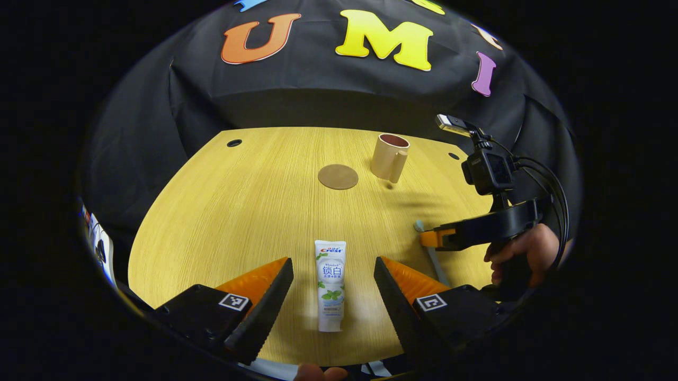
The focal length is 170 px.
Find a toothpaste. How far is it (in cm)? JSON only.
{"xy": [330, 250], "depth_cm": 20.6}
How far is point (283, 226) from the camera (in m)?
0.249
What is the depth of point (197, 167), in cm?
32.4
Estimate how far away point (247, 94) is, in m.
0.411
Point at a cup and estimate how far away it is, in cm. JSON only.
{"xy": [389, 156], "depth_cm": 31.9}
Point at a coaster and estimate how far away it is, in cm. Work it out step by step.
Location: (337, 176)
Endpoints: (318, 174), (357, 179)
Apparent size = sqrt((357 - 318)^2 + (179 - 174)^2) = 39 px
Physical size: about 8.4 cm
Distance = focal length * physical size / apparent size = 170 * 8.4 / 39 = 36.6 cm
